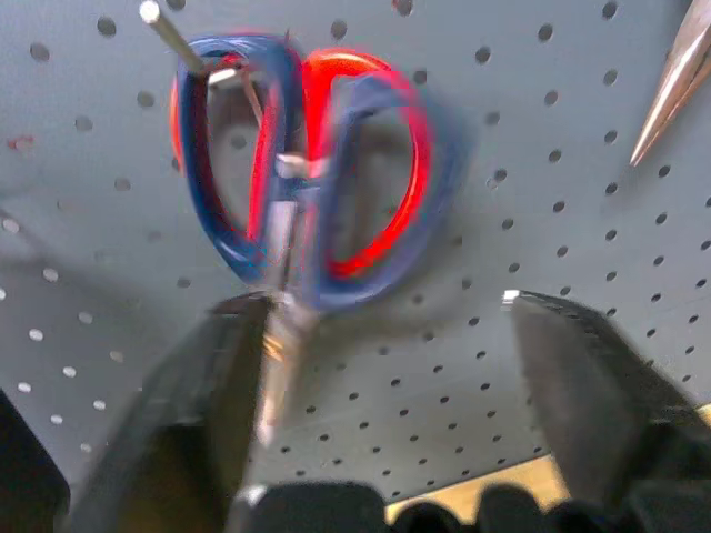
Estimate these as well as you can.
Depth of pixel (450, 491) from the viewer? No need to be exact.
Relative to the camera, pixel (450, 491) sits at a depth of 28 centimetres.

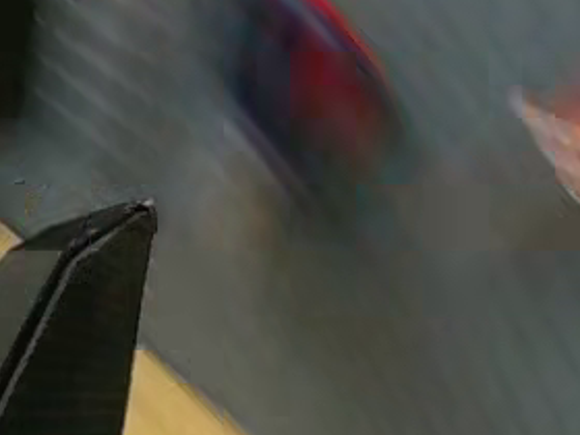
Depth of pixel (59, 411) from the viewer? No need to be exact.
Relative to the camera, pixel (59, 411) sits at a depth of 8 centimetres.

